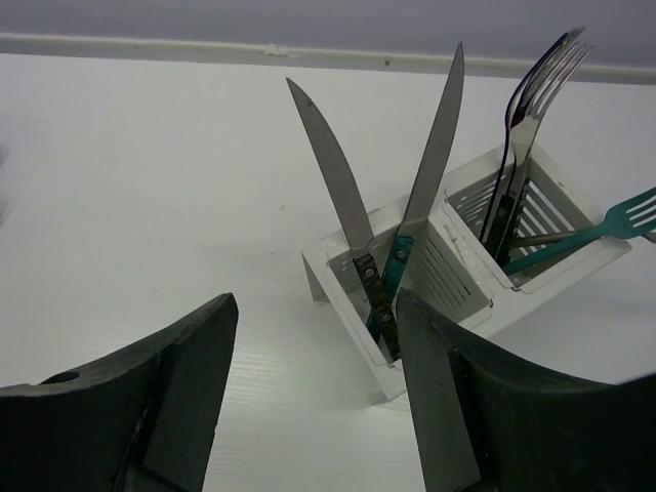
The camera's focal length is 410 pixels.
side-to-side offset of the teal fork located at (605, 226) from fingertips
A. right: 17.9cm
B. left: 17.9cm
A.
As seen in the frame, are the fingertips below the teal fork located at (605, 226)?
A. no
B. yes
B.
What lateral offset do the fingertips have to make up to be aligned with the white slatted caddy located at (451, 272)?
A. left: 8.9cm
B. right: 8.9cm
B.
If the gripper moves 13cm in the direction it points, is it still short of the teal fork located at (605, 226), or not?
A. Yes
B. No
B.
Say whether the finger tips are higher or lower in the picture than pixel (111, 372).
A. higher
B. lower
A.
